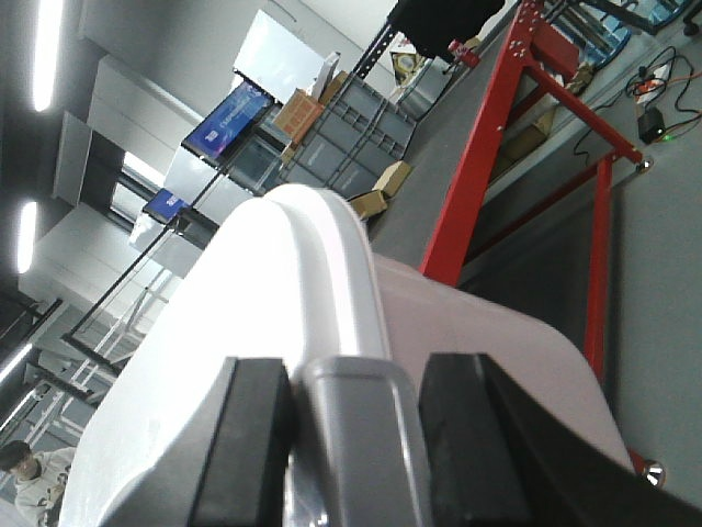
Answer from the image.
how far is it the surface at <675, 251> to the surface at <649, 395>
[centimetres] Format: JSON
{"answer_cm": 34.3}
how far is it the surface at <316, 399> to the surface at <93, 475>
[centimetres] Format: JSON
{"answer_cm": 23.9}
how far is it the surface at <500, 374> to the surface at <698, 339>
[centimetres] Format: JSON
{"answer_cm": 111.6}
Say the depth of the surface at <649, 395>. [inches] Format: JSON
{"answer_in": 43.4}
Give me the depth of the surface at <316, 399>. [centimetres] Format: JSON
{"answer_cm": 10.3}
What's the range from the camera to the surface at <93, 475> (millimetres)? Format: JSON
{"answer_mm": 284}
